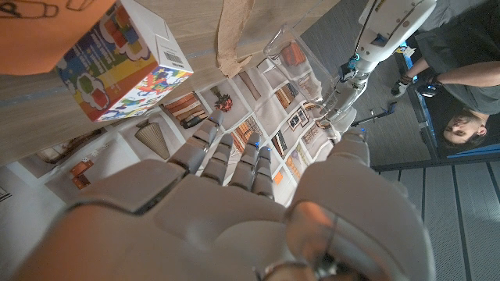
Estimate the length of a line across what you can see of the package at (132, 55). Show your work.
Physical span ≈ 14.8 cm
Opposite edges: (77, 100), (167, 28)
Span in pixels = √((167 - 77)² + (100 - 28)²) = 115 px
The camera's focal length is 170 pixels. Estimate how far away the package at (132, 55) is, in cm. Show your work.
Distance from the camera = focal length × physical span / span in pixels = 170 × 14.8 / 115 = 21.9 cm
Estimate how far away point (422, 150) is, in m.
1.770
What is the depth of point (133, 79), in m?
0.207
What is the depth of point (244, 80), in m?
0.873
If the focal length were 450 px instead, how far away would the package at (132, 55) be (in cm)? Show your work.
Distance from the camera = focal length × physical span / span in pixels = 450 × 14.8 / 115 = 57.9 cm
